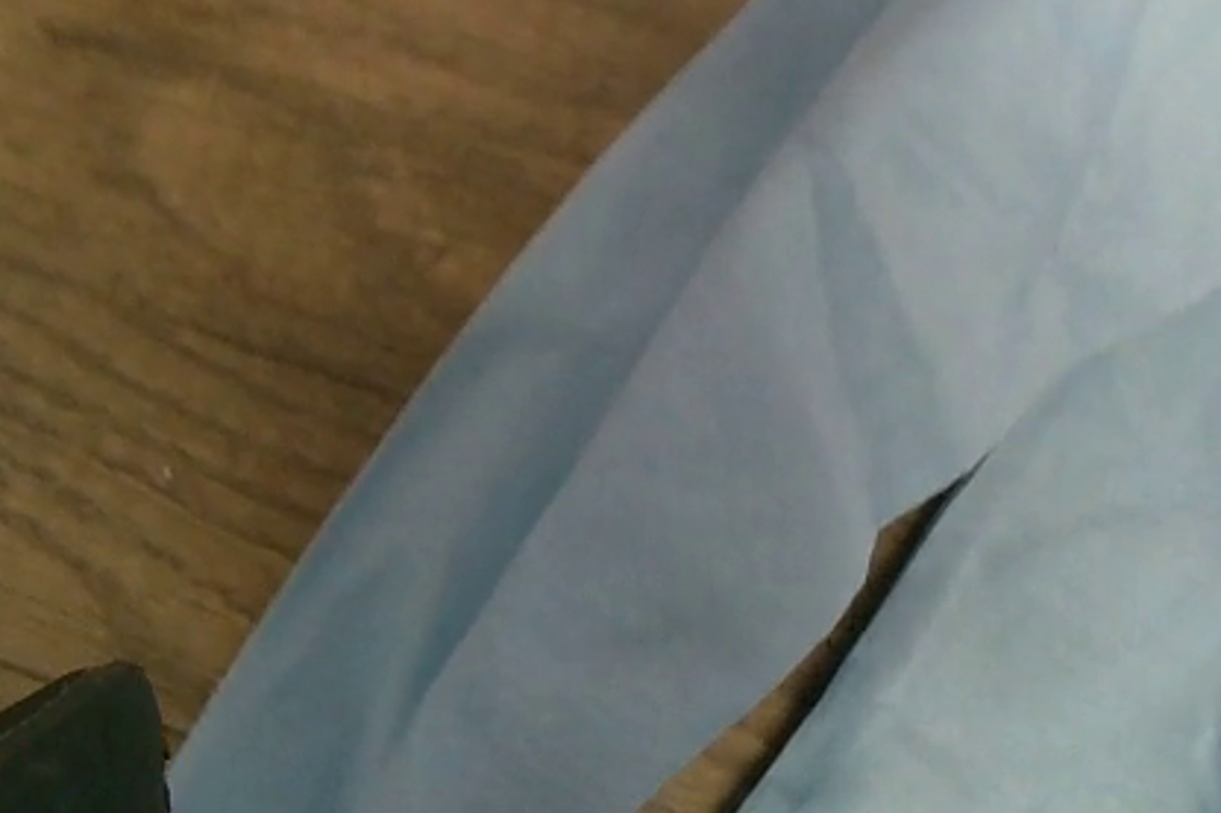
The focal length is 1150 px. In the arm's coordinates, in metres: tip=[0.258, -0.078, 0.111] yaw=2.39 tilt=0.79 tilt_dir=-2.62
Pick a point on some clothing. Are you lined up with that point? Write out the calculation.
Clothing: at (1149, 186)
Where the gripper would land if lowered straight down: (545, 710)
Offset right in the picture ≈ 0.097 m
Offset up in the picture ≈ 0.084 m
Picture right, in the arm's axes = (cos(yaw), sin(yaw)) = (cos(2.39), sin(2.39)) = (-0.731, 0.683)
Picture up, in the arm's axes = (-sin(yaw), cos(yaw)) = (-0.683, -0.731)
Move = offset right * picture right + offset up * picture up = 0.097 * (-0.731, 0.683) + 0.084 * (-0.683, -0.731) = (-0.128, 0.005) m
Goal = tip + move = (0.258, -0.078) + (-0.128, 0.005) = (0.130, -0.073) m
Length of the move = sqrt((-0.128)^2 + 0.005^2) = 0.128 m
Lined up (within 0.02 m)? 0.128 >= 0.02, so no
